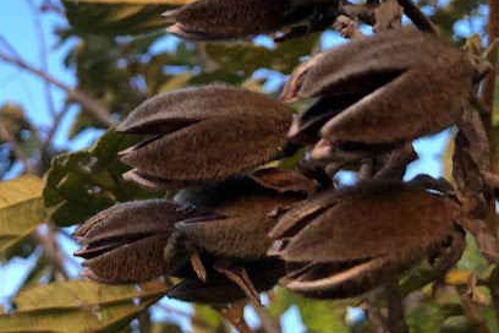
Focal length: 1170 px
| the green leaf @ x=47, y=327 or the fuzzy capsule @ x=378, y=93 nearer camera | The fuzzy capsule. |
| the cluster of seed pods depth | 15.0 cm. |
| the point at x=107, y=192 depth beyond the point at x=336, y=140 | 6.5 cm. |
| the point at x=181, y=251 distance from lens | 16.3 cm. |
